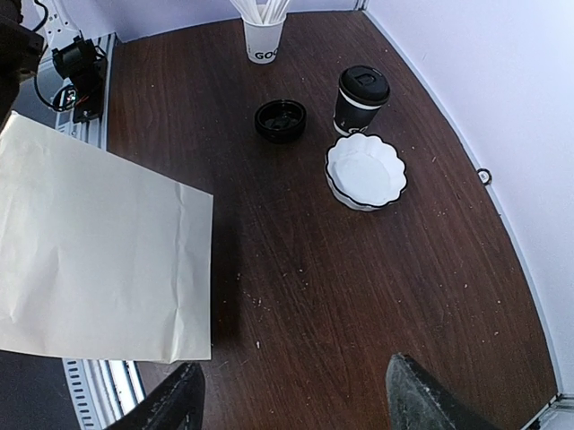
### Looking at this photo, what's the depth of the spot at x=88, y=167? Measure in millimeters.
Roughly 241 millimeters.

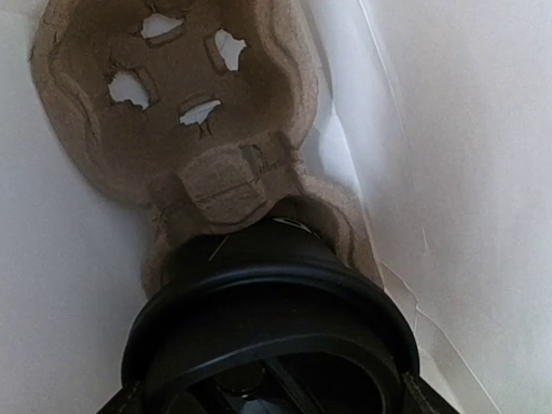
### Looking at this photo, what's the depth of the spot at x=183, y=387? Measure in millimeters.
Roughly 68 millimeters.

